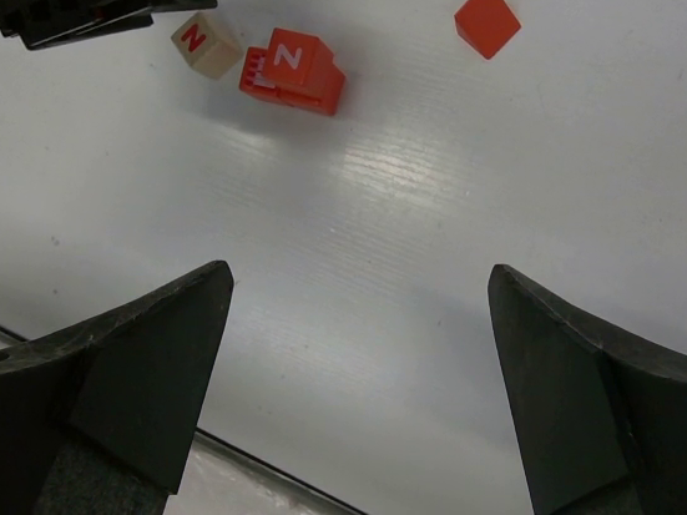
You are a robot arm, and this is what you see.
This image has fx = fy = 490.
If the gripper shifted slightly right, as seen from its camera, would its distance to the red roof-shaped block at column 485, row 19 become larger or smaller?
1. smaller
2. larger
1. smaller
Which direction should a lid resting on the red roof-shaped block at column 485, row 19 be shifted in the image to cover the tan cube at column 203, row 40 instead, right or left?
1. left
2. right
1. left
From the wrist camera's view, if the gripper slides right, is it moving away from or toward the tan cube at column 203, row 40?
1. away from
2. toward
1. away from
